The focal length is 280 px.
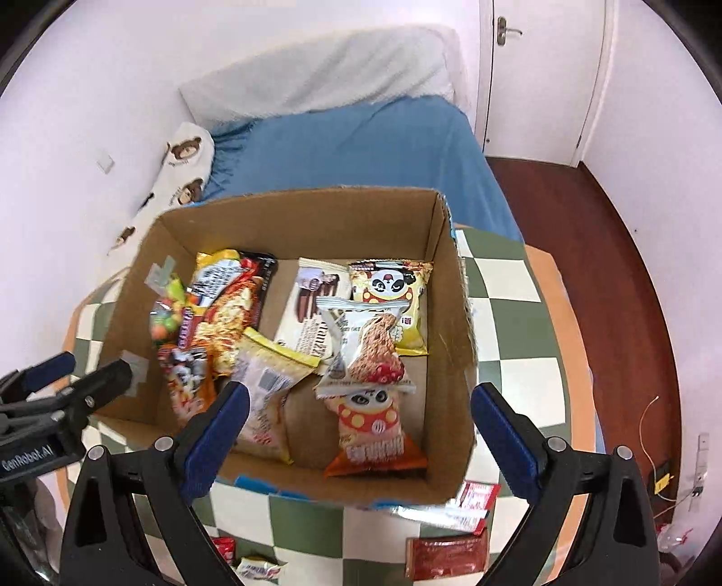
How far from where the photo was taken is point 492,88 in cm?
114.5

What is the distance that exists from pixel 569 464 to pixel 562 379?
0.27 meters

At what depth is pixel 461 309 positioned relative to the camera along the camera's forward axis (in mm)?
190

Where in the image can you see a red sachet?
[447, 557]

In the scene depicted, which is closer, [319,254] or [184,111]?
[319,254]

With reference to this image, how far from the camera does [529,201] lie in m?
1.34

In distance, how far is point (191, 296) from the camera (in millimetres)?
302

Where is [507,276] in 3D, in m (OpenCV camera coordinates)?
(0.193, -0.038, 0.330)

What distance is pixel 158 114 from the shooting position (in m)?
0.94

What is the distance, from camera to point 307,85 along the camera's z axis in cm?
109.4

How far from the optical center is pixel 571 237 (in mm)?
1174

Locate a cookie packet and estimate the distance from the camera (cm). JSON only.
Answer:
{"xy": [366, 347], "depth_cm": 24.0}

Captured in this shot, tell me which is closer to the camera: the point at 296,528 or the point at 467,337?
the point at 467,337

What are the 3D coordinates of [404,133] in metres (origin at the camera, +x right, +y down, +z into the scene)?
(0.174, -0.690, 0.954)

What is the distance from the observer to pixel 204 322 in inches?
11.14

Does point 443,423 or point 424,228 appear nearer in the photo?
point 443,423

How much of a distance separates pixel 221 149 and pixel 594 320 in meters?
2.04

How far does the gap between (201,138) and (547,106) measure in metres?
2.11

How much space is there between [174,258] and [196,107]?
158.3cm

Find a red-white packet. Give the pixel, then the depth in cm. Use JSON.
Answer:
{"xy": [474, 501], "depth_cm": 21.6}
